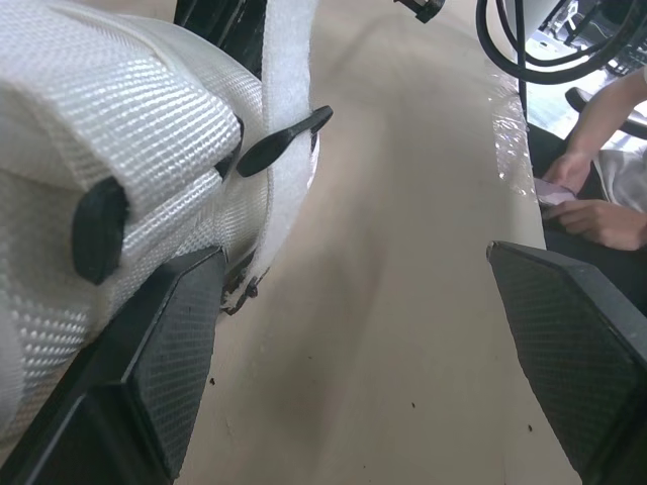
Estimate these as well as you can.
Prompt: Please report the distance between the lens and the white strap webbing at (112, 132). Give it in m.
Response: About 0.056 m.

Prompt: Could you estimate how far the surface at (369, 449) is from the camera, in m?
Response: 0.101 m or so.

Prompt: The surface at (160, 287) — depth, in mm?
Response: Maybe 71 mm.

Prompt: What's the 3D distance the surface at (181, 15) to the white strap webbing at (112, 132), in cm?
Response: The distance is about 8.3 cm.

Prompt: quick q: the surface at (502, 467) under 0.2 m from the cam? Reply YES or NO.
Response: YES

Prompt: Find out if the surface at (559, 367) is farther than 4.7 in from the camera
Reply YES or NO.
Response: NO

